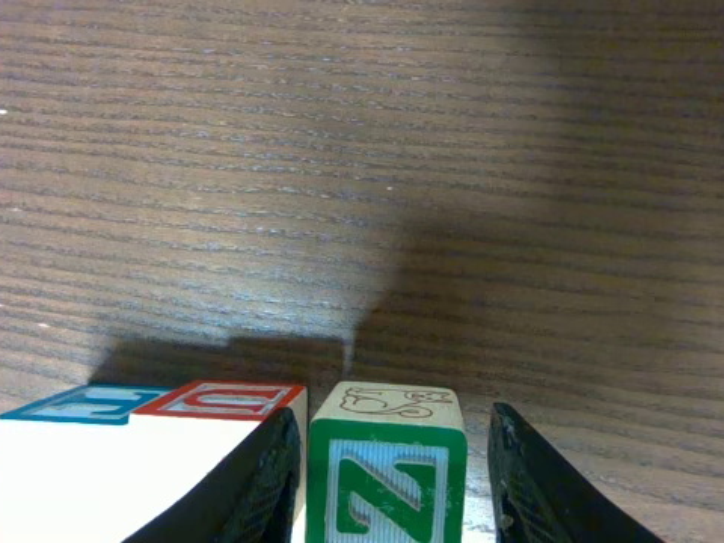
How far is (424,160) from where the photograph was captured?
0.121 meters

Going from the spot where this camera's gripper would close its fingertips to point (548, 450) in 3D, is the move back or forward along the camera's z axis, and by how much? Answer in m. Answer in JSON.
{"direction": "back", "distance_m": 0.022}

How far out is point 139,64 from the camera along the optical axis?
13.0cm

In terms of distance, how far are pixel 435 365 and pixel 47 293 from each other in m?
0.104

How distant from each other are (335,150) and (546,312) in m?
0.066

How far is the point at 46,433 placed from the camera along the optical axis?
0.100m

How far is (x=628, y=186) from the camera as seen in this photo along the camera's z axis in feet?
0.376

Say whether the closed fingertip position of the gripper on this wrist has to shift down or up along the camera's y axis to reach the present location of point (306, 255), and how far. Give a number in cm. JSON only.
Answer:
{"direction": "up", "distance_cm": 3.8}

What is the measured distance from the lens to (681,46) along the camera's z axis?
0.113 meters

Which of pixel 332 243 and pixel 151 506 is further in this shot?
pixel 332 243

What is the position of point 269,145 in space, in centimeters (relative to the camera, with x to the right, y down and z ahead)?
(-2.3, -3.2, 12.6)

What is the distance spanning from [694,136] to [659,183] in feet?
0.045

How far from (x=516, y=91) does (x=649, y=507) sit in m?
0.106

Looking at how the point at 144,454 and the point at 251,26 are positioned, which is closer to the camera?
the point at 144,454

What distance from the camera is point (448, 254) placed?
12.0 centimetres

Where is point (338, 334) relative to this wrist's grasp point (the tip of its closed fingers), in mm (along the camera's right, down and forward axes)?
(-10, -19, 29)

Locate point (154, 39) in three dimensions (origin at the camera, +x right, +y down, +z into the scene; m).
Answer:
(-0.054, -0.060, 0.129)

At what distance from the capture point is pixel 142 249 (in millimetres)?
130

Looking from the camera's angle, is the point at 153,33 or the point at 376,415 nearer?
the point at 376,415

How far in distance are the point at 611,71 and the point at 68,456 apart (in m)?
0.147

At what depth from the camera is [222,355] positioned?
12.7 cm

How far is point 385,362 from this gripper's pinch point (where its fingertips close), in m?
0.030

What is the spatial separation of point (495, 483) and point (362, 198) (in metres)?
0.071

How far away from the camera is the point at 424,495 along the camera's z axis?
0.082m

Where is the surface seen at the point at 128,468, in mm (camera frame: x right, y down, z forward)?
(-46, 39, 98)
